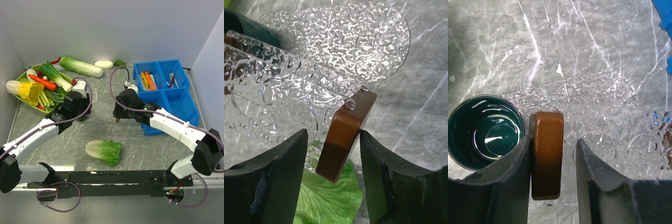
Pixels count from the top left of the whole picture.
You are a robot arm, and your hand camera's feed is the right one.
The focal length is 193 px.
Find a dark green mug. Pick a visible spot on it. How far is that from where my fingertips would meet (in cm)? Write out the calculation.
Where the fingertips would meet: pixel (556, 142), depth ≈ 14.9 cm
Dark green mug: pixel (487, 133), depth ≈ 29.0 cm
Forward = object depth - fingertip depth = 29.0 - 14.9 = 14.1 cm
Right of the fingertips ≈ -11.1 cm
Down from the fingertips ≈ 0.4 cm
Total distance = √(forward² + right² + down²) = √(14.1² + (-11.1)² + 0.4²) = 17.9 cm
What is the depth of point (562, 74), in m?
0.341
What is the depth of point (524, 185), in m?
0.107
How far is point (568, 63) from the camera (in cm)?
34.7
